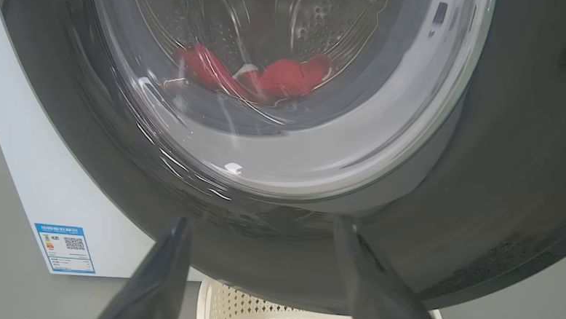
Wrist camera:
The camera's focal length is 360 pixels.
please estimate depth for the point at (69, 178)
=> Roughly 45.0cm from the viewpoint.
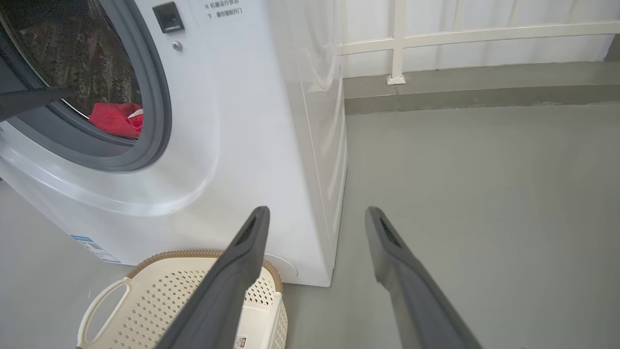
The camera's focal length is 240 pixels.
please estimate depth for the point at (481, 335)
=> Roughly 37.1cm from the viewpoint.
